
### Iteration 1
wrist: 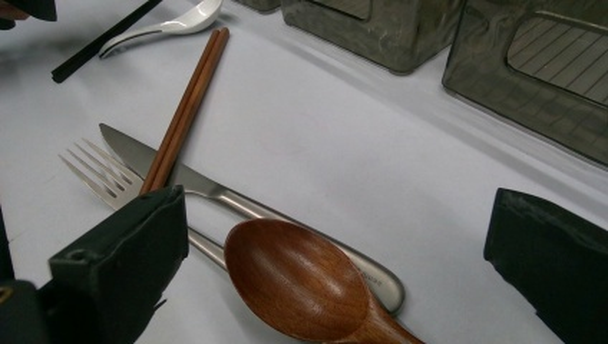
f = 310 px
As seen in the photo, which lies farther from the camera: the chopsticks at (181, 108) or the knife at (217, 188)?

The chopsticks.

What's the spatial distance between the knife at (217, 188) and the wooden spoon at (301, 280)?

7.9cm.


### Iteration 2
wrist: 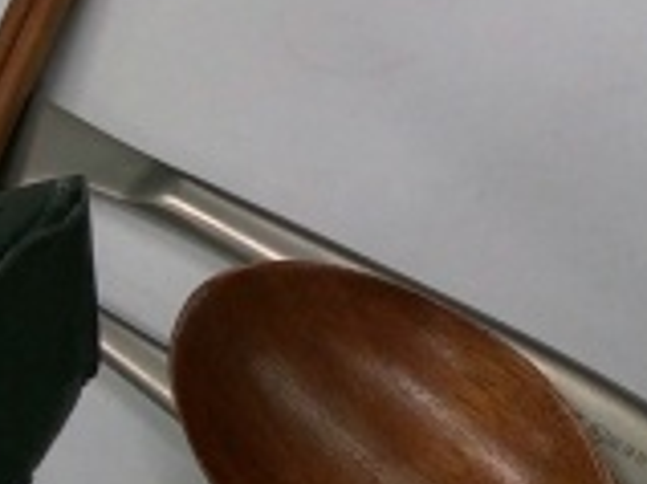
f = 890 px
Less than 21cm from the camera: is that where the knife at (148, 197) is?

Yes.

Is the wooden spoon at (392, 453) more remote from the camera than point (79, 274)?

Yes.

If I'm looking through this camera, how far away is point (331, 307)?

12.9cm.

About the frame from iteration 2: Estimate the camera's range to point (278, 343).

12.8cm.

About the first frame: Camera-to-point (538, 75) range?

16.3cm.


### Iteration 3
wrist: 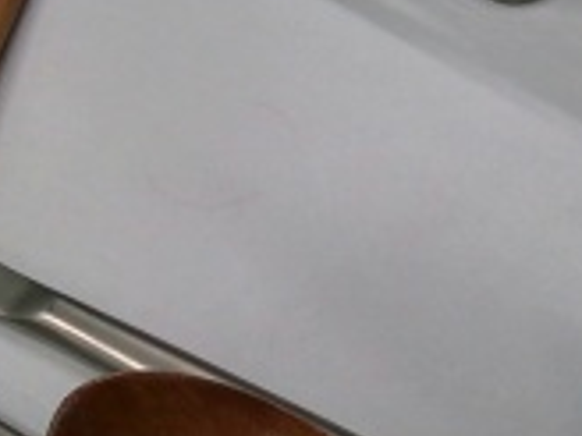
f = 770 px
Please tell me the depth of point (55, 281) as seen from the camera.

17.3cm.


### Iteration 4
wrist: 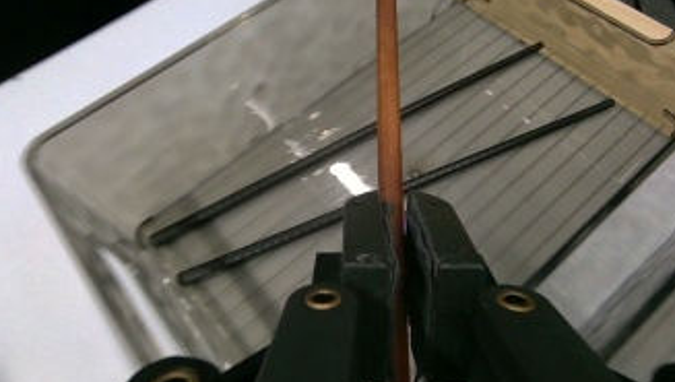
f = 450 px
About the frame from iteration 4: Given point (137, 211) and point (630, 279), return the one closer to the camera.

Point (630, 279).

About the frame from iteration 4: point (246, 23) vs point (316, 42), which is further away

Point (316, 42).

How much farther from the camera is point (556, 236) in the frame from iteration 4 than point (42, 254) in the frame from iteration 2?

12.7cm.

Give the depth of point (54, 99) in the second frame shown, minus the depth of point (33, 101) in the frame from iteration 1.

-7.8cm.

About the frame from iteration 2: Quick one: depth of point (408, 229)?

16.0cm.

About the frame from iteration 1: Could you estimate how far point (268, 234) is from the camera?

13.5cm.

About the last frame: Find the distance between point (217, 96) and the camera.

21.1cm.

